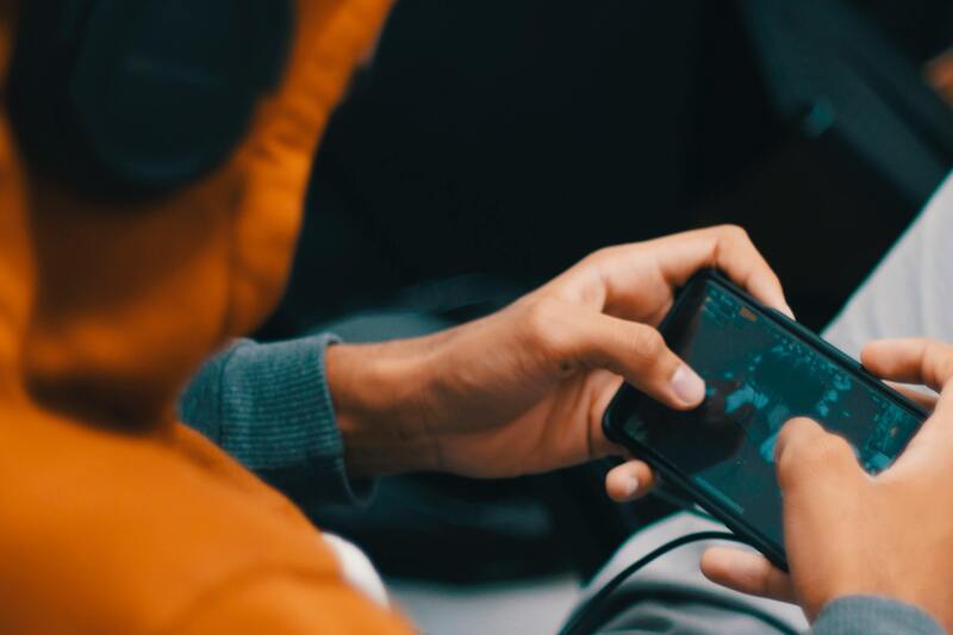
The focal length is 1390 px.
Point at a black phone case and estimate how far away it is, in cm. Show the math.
Position in the image: (679, 477)
Endpoints: (662, 477), (822, 341)
Size in the image = √((822 - 662)² + (477 - 341)²) = 210 px
Physical size ≈ 8.5 cm
Distance from the camera = focal length · physical size / size in the image = 1390 · 8.5 / 210 = 56.3 cm
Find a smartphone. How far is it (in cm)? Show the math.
Position in the image: (753, 408)
Endpoints: (612, 400), (925, 417)
Size in the image = √((925 - 612)² + (417 - 400)²) = 313 px
Physical size ≈ 12.7 cm
Distance from the camera = focal length · physical size / size in the image = 1390 · 12.7 / 313 = 56.4 cm
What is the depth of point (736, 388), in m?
0.572
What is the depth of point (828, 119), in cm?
79.9
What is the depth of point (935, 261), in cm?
68.5
